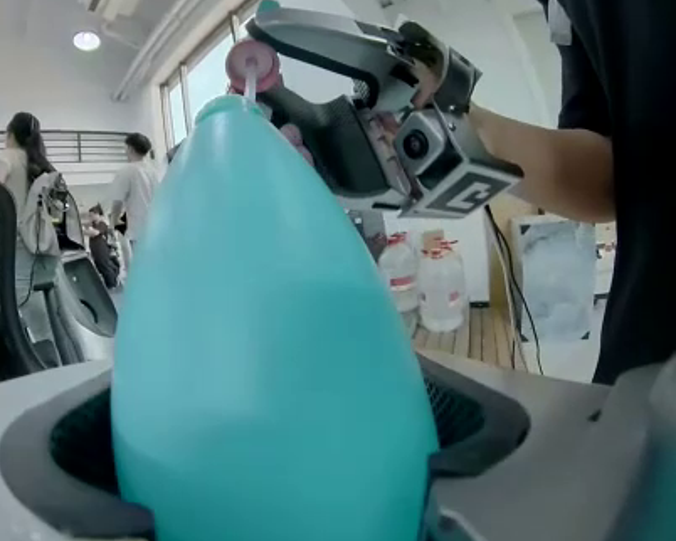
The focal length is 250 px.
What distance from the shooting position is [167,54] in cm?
297.4

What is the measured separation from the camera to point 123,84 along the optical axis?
3.170 m

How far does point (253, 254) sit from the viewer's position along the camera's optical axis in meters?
0.065

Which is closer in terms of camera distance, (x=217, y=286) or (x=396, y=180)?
(x=217, y=286)

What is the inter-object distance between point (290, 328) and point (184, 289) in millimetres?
30

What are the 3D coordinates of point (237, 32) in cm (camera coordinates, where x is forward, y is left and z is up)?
(277.4, 141.0, 382.2)

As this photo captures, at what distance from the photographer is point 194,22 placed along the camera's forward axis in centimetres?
255.1

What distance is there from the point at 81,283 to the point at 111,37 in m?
5.415

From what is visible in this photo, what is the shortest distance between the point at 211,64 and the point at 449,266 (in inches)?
189.08

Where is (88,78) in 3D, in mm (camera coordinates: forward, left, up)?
(2576, 4856, 3834)

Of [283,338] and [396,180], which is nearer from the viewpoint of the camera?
[283,338]

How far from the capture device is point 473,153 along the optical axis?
0.420 ft

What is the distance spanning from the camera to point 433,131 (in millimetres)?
127

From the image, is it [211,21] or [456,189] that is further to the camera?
[211,21]

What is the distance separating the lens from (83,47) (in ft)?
6.297

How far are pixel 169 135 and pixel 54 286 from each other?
5248 mm

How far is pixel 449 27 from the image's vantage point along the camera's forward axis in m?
1.631

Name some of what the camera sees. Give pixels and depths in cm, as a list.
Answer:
- spray bottle (266,375): 5.7 cm
